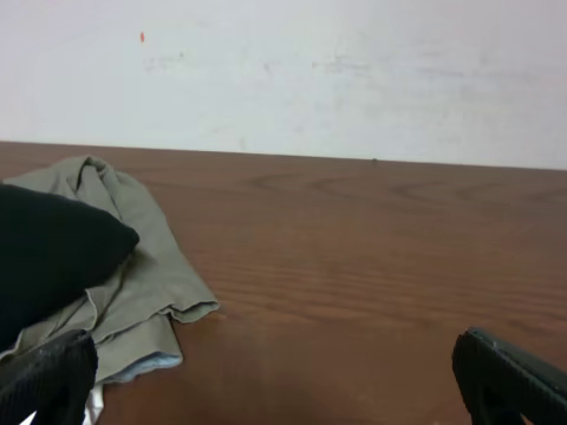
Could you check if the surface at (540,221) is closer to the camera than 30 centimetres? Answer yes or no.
No

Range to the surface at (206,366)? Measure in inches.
10.9 inches

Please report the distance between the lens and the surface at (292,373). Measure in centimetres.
27.8 centimetres

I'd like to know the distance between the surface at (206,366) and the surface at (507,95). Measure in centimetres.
56.0 centimetres

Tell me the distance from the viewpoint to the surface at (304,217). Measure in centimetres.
46.2 centimetres

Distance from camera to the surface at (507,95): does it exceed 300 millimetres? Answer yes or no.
Yes

